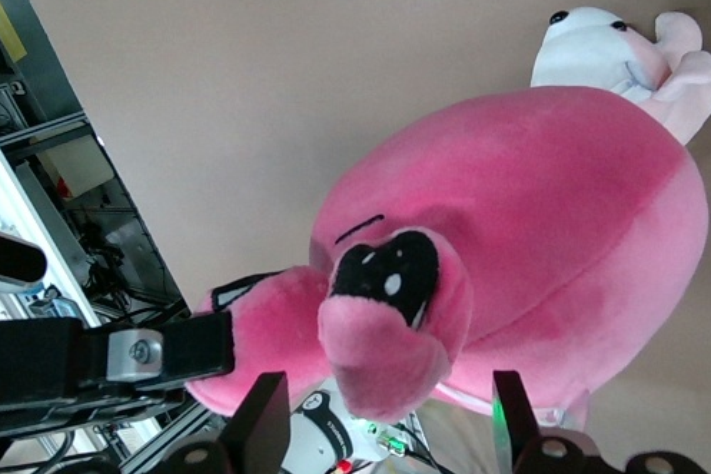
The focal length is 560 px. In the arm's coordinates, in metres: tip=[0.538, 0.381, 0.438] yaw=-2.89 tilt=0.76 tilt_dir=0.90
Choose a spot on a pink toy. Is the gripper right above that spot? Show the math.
Pink toy: at (522, 232)
Where the gripper would land: (402, 380)
Error right in the picture ≈ 0.007 m
Error up in the picture ≈ 0.024 m
Picture right, in the arm's axes = (cos(yaw), sin(yaw)) = (cos(-2.89), sin(-2.89)) = (-0.969, -0.249)
Picture up, in the arm's axes = (-sin(yaw), cos(yaw)) = (0.249, -0.969)
Move = error right · picture right + error up · picture up = 0.007 · (-0.969, -0.249) + 0.024 · (0.249, -0.969) = (-0.001, -0.025) m
Goal = tip + move = (0.538, 0.381) + (-0.001, -0.025) = (0.537, 0.356) m
Distance to move = √((-0.001)² + (-0.025)²) = 0.025 m
Lined up (within 0.02 m)? 0.025 ≥ 0.02, so no
